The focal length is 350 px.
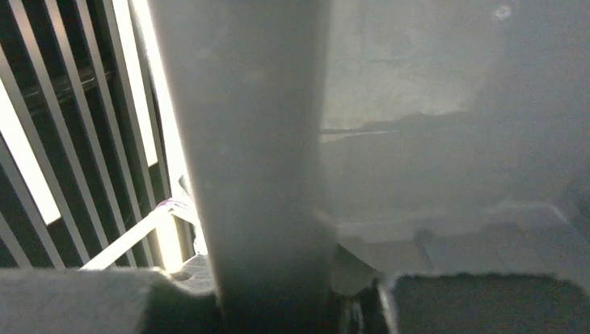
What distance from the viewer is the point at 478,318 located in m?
0.03

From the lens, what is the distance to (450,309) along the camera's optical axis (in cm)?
3.3

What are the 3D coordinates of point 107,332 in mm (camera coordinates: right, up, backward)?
(-17, -15, -30)

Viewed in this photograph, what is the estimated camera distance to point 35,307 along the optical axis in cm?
3.1

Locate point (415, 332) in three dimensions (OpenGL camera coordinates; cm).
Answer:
(1.1, -1.5, -3.2)

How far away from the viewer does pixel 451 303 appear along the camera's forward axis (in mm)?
33

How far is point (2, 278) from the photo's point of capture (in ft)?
0.11

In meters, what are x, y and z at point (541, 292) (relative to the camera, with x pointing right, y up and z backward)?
(0.024, -0.012, -0.034)

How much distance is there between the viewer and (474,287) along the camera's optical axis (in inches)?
1.35

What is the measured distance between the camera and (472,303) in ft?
0.11

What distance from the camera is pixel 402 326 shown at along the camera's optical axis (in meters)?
0.03

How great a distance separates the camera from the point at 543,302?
0.109 feet
